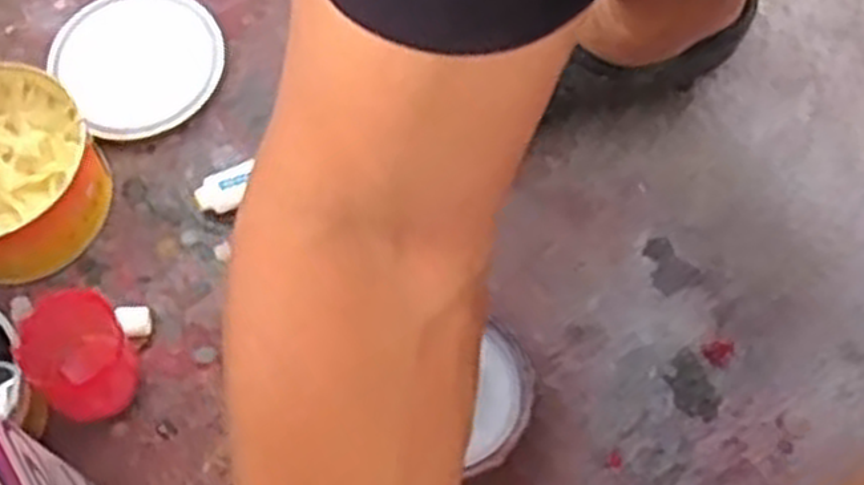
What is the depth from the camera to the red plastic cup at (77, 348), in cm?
59.7
